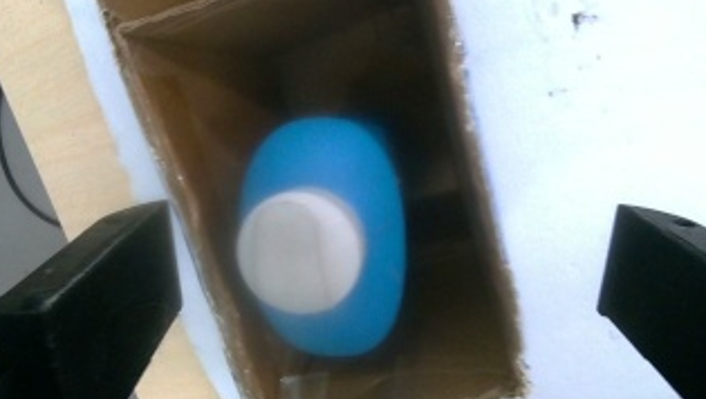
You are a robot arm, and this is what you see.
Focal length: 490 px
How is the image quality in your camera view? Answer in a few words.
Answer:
Blurry, with a bright, washed-out background
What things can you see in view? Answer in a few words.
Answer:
Blue bottle with white cap, cardboard box, gripper fingers, table, cable
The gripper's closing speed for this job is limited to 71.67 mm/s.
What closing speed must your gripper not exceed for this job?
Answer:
My gripper must not close faster than 71.67 mm/s.
Measure the spot at pixel 525,350 to the spot at pixel 227,180, straight line. Use cm.
Answer:
Roughly 23.5 cm.
Based on this photo, what's the distance between the spot at pixel 106,135 and the white cap at 321,245? Use cm.
Answer:
Roughly 29.6 cm.
From the camera, how far is the spot at pixel 21,5? Use cm.
Answer:
Roughly 34.1 cm.
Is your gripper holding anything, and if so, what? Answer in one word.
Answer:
Nothing
